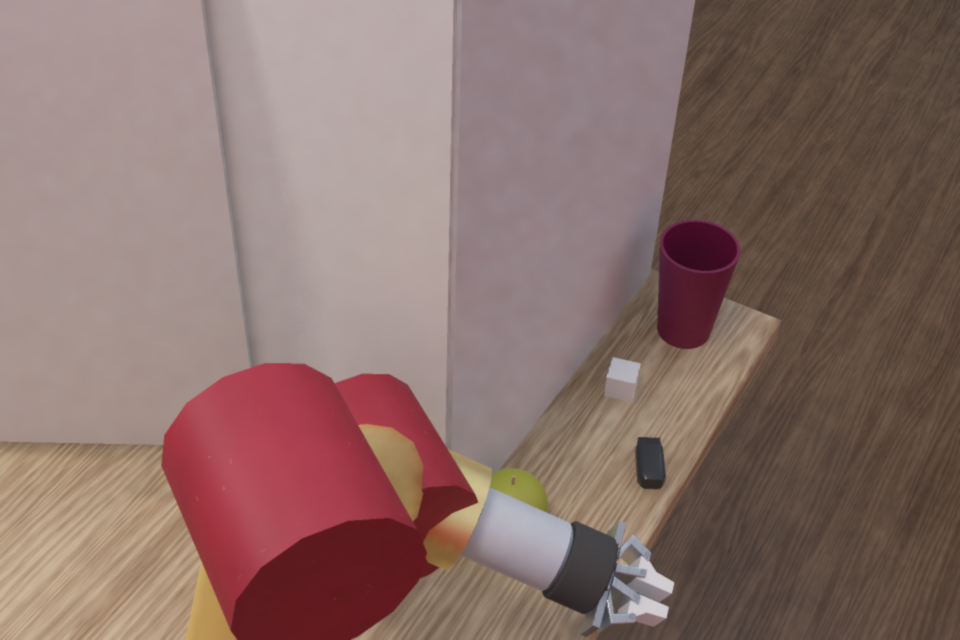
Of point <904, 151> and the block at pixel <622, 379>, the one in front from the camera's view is the block at pixel <622, 379>.
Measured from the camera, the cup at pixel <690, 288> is 126 cm away.
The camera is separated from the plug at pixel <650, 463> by 120 cm.
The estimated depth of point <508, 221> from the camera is 99 cm.
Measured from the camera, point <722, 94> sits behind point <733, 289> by 49 cm.
